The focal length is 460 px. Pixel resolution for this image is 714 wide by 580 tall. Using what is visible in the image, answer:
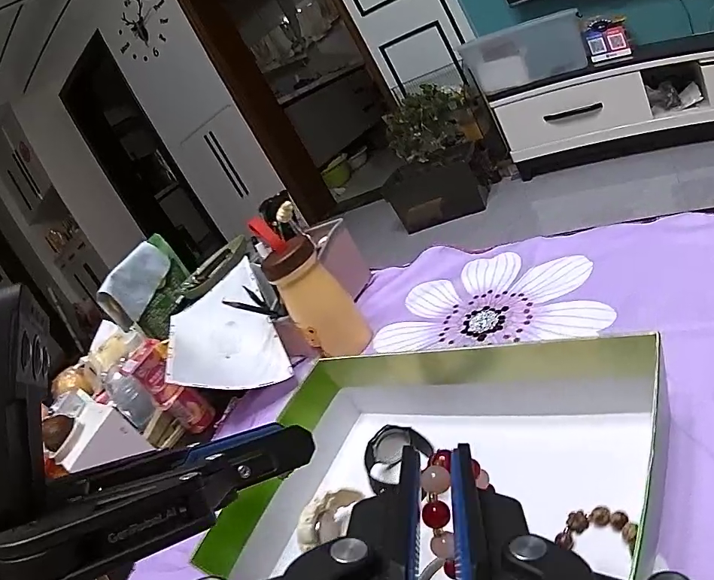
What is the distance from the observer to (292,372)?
521 mm

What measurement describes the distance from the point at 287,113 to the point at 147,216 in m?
1.656

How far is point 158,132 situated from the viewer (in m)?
2.977

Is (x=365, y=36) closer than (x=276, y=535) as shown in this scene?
No

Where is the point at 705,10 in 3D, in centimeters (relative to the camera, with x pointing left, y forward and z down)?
(-133.1, 123.8, -122.8)

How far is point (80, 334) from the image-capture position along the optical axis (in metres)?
4.014

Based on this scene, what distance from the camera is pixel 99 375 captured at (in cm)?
69.1

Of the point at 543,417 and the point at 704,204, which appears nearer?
the point at 543,417

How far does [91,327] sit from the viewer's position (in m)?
3.897

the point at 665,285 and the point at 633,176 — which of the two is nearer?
the point at 665,285

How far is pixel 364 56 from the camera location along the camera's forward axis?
6.880 ft

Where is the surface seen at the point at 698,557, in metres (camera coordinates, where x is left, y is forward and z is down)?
(-0.176, 0.163, 0.139)

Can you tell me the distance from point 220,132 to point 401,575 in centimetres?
303.8

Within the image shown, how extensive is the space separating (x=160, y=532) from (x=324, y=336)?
0.384 metres

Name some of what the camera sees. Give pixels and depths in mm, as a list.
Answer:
- box (657,424): 181 mm

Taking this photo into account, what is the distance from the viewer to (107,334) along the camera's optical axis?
759mm

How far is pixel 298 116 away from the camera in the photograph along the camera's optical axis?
315.3cm

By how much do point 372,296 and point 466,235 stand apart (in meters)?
1.177
